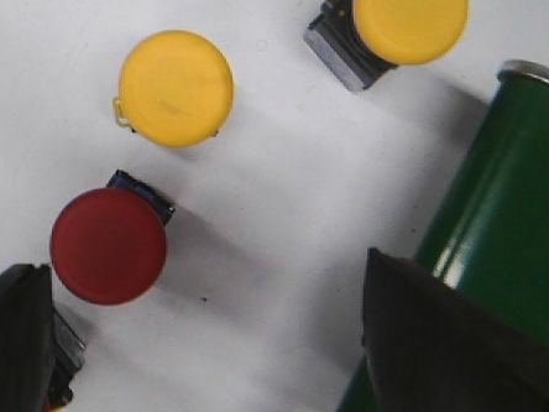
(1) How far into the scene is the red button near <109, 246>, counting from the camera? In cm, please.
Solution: 20.0 centimetres from the camera.
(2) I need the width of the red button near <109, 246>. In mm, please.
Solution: Best guess: 38 millimetres.
